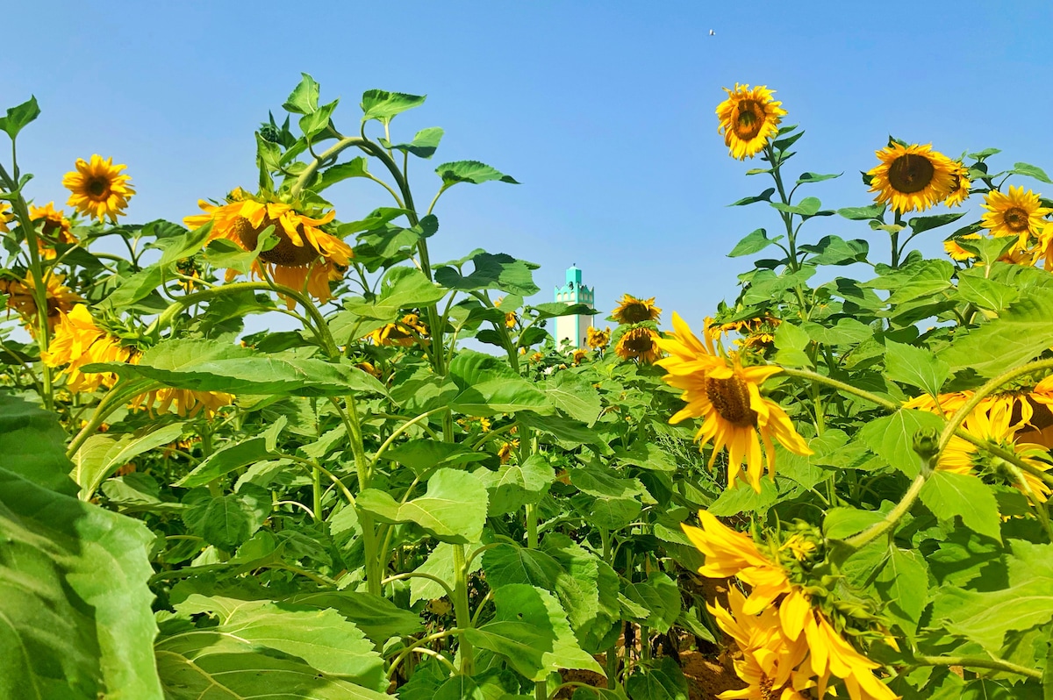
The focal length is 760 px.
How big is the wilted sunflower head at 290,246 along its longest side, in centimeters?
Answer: 21.0 centimeters
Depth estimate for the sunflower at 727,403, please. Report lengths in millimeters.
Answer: 886 millimeters
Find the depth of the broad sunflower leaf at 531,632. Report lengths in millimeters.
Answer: 788 millimeters
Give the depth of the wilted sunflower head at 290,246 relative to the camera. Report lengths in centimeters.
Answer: 103.2 centimeters
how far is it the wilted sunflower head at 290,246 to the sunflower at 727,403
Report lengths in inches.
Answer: 24.0 inches
